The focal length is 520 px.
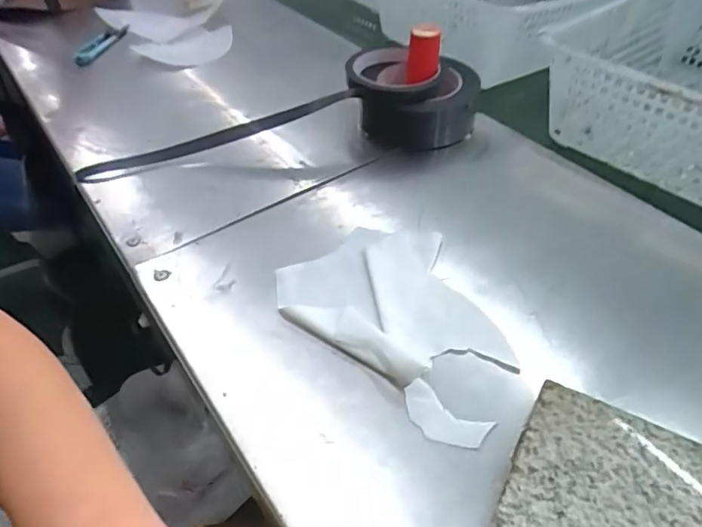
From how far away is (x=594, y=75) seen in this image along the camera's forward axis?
1.687 ft

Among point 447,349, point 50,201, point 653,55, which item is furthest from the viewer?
point 50,201

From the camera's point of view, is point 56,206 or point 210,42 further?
point 56,206

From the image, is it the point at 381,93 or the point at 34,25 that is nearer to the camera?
the point at 381,93

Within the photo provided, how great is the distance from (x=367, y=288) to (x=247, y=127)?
0.23 meters

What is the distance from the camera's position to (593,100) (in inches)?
20.99

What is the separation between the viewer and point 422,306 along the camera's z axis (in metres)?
0.38

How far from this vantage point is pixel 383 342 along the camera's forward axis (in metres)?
0.35

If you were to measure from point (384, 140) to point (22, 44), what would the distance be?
669 mm

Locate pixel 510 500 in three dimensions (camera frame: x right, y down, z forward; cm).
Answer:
(8.2, 12.2, 26.9)

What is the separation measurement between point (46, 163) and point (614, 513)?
0.99m

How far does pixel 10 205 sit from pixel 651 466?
1.01 metres

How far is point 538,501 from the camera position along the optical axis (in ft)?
0.88

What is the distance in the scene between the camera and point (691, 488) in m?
0.27

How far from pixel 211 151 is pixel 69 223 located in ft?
2.02

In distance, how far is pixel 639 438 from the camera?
289 millimetres

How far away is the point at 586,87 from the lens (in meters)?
0.53

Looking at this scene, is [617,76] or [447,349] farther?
[617,76]

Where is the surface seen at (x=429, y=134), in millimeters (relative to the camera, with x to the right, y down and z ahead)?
(79, -130, 526)

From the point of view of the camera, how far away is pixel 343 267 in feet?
1.37

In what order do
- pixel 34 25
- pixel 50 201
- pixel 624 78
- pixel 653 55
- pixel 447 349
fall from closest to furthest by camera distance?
pixel 447 349
pixel 624 78
pixel 653 55
pixel 34 25
pixel 50 201

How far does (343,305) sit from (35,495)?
0.736 feet

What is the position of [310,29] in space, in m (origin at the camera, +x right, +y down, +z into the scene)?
(-0.054, -0.315, 0.703)
